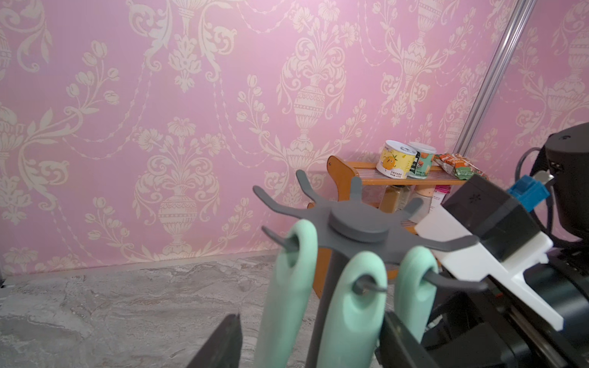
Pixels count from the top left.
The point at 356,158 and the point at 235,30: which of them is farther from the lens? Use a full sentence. Depth comparison of the point at 356,158 and the point at 235,30: the farther is the point at 356,158.
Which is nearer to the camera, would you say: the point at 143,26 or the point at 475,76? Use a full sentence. Of the point at 143,26 and the point at 475,76, the one in front from the camera's view is the point at 143,26.
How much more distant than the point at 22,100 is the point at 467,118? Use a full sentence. Compared with the point at 22,100, the point at 467,118 is farther from the lens by 379 mm.
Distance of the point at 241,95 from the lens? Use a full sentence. From the viewpoint of this photo, the point at 241,95 is 562 mm away.
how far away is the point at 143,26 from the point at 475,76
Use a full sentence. Between the point at 475,76 and the point at 143,26, the distance is 892 mm.
